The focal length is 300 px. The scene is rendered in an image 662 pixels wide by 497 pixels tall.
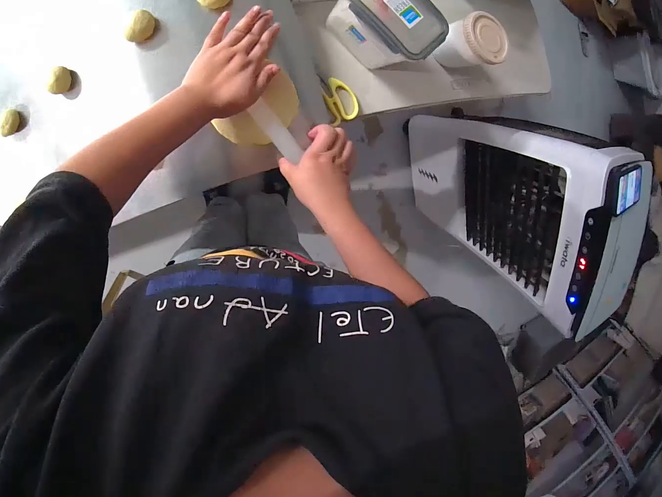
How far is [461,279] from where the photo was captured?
1.788m

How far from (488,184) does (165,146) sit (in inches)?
33.36

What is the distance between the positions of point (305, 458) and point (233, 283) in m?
0.116

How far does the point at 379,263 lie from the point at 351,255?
0.039m

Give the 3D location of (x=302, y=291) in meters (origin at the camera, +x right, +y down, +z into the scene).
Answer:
(-0.020, 0.030, 0.212)

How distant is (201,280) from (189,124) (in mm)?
200

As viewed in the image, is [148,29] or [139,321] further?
[148,29]

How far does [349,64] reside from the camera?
413 mm

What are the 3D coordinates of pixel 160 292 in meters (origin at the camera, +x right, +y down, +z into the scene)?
(-0.101, 0.027, 0.160)

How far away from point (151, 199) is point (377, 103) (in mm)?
386

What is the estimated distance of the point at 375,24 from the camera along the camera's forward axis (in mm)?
269

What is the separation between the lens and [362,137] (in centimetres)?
123.0

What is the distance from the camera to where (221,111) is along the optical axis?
300 millimetres

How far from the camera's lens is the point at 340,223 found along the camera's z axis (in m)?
0.374

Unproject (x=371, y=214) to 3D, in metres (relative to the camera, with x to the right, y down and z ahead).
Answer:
(0.185, -0.152, 1.363)

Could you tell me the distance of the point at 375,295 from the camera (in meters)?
0.229

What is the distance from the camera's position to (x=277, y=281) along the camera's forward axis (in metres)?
0.205

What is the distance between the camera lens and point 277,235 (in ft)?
3.219

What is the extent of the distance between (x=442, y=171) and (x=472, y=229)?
0.781 feet
